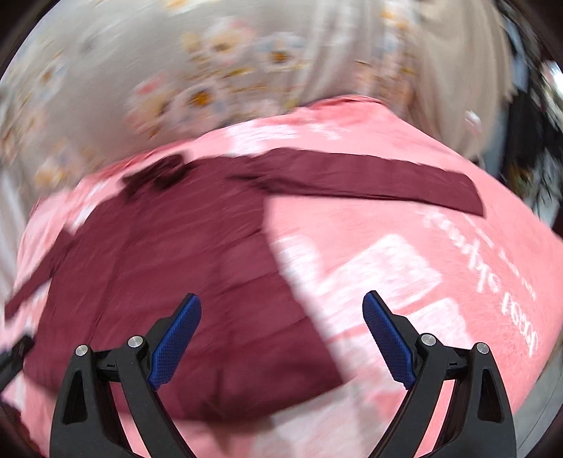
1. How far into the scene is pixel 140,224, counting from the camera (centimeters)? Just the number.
35.5
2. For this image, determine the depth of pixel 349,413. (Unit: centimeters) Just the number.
12.9
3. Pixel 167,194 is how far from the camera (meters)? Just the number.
0.417
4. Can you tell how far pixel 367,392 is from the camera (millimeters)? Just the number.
141
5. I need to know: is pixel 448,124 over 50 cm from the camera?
Yes.
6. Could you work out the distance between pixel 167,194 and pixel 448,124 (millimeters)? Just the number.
1006
